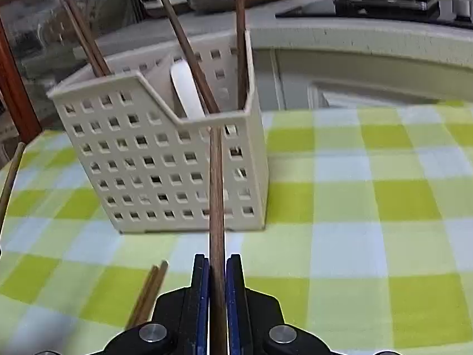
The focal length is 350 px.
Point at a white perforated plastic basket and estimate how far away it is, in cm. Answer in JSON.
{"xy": [144, 157], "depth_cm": 25.9}
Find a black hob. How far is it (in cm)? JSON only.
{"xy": [463, 13], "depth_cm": 39.3}
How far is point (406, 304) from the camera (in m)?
0.192
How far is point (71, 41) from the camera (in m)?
1.198
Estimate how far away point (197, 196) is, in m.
0.273
